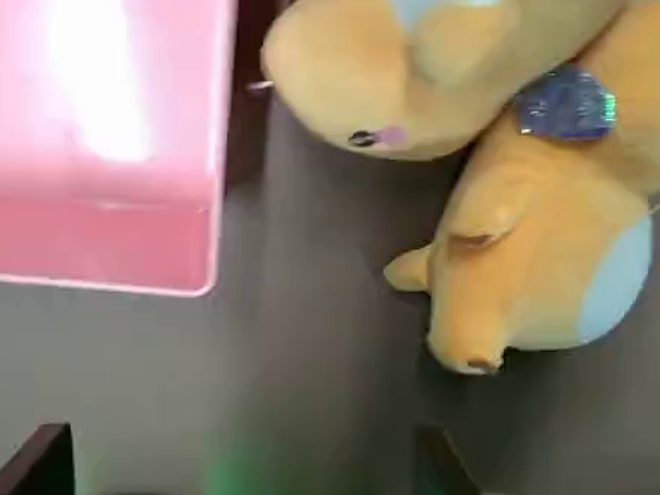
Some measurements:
Q: Is pixel [155, 68] nearer than 80 centimetres to the camera or not?
A: yes
Q: Compared with pixel [35, 372], is pixel [11, 214] farther from the camera?
A: no
Q: Next, the distance between pixel [372, 385] and pixel [391, 97]. Measure in centimeters.
A: As the crow flies, pixel [372, 385] to pixel [391, 97] is 30.2 centimetres.
